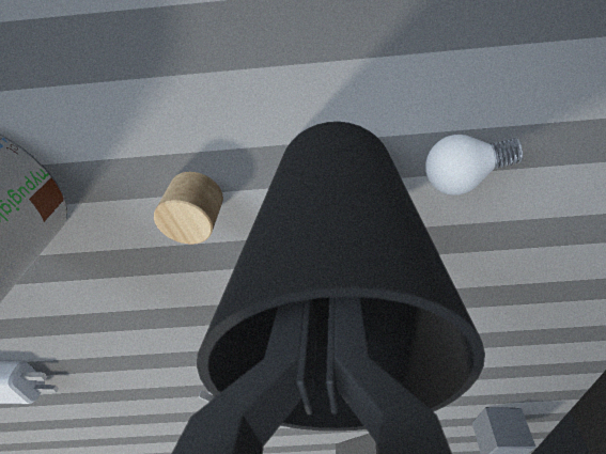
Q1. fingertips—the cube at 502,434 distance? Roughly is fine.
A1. approximately 14 in

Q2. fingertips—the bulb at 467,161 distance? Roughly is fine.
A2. approximately 4 in

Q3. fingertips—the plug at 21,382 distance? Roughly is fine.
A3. approximately 13 in

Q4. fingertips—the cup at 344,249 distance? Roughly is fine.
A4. approximately 1 in

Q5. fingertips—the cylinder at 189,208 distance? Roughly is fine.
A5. approximately 4 in

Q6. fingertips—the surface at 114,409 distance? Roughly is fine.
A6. approximately 15 in

